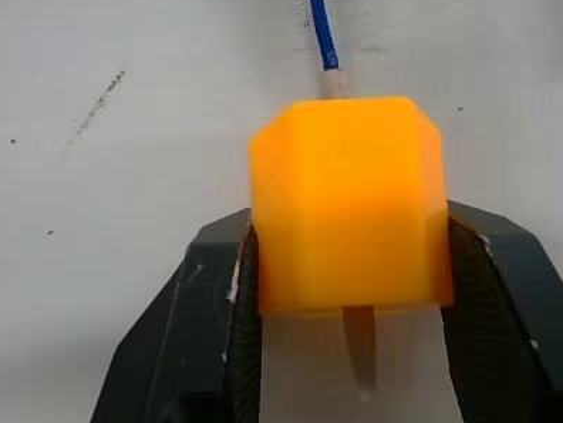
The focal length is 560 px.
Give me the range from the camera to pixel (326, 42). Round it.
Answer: 11 cm
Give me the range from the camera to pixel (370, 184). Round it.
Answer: 8 cm
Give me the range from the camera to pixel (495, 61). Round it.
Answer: 11 cm
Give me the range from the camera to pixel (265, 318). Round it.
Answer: 10 cm
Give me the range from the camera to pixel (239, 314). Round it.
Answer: 7 cm
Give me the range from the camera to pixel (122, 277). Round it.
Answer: 10 cm
